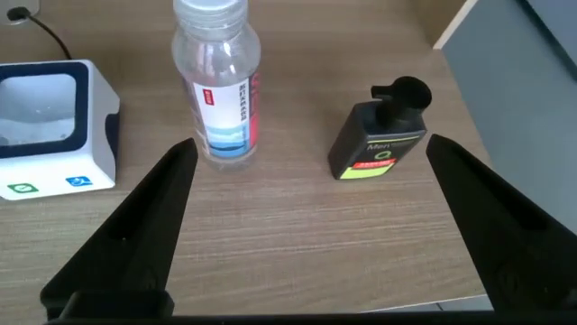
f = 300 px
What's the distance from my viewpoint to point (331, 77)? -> 0.396 m
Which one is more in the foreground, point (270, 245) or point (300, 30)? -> point (270, 245)
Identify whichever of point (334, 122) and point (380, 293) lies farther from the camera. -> point (334, 122)
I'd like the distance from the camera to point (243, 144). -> 0.264 m
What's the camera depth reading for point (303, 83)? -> 0.386 m
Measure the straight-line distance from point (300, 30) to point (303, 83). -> 0.098 m
